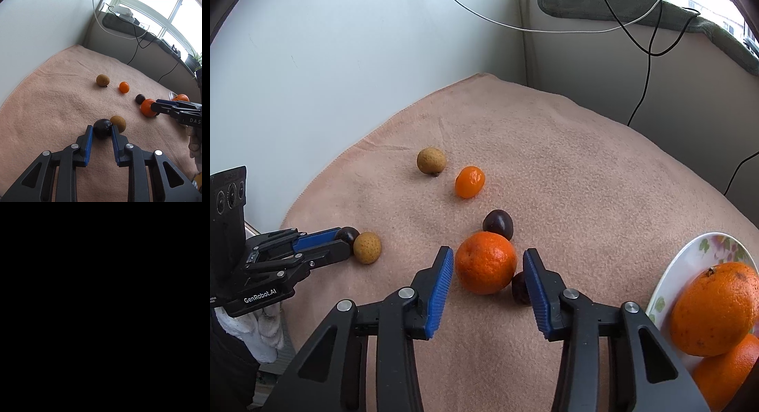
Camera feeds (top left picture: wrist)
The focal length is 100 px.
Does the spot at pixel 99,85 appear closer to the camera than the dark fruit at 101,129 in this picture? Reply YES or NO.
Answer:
NO
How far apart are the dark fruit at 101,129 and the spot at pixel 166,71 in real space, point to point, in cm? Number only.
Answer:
58.2
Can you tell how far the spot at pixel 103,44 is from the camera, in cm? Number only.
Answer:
44.0
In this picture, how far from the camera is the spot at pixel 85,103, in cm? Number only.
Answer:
15.6
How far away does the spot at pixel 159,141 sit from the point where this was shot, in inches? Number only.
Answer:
6.2
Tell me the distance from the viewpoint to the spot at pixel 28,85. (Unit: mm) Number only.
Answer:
131
